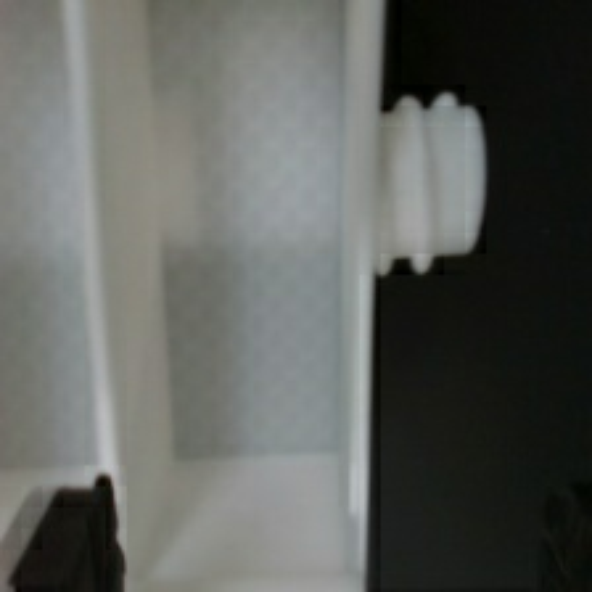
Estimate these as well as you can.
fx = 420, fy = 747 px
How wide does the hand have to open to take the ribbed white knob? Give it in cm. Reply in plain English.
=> It's about 2.3 cm across.
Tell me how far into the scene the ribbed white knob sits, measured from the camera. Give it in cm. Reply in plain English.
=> The ribbed white knob sits about 9.5 cm away.
